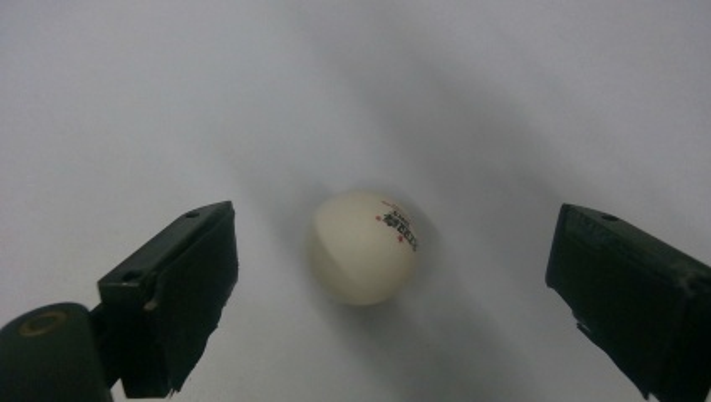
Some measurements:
[request] What is the distance between point column 294, row 317 and point column 674, row 379, measured point to point? Use millimeters.
[reply] 119 mm.
[request] What is the distance between point column 524, row 247 and point column 203, row 309, measured point to point? Use millimeters.
[reply] 129 mm.
[request] What is the distance between point column 186, row 19 and point column 458, row 277, measured point to point? Use millimeters.
[reply] 168 mm.
